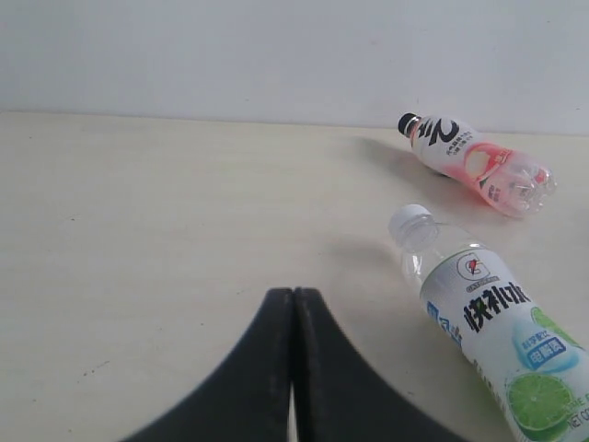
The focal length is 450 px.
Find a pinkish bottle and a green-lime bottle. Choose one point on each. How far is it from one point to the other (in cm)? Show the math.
Pinkish bottle: at (474, 165), depth ≈ 50.9 cm
Green-lime bottle: at (488, 322), depth ≈ 27.1 cm
Difference in the image plane ≈ 14.2 cm
Depth difference = 50.9 - 27.1 = 23.8 cm
Total distance = √(difference in the image plane² + depth difference²) = √(14.2² + 23.8²) = 27.7 cm
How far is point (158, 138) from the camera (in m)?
0.603
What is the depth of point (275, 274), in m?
0.393
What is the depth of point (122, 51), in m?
0.604
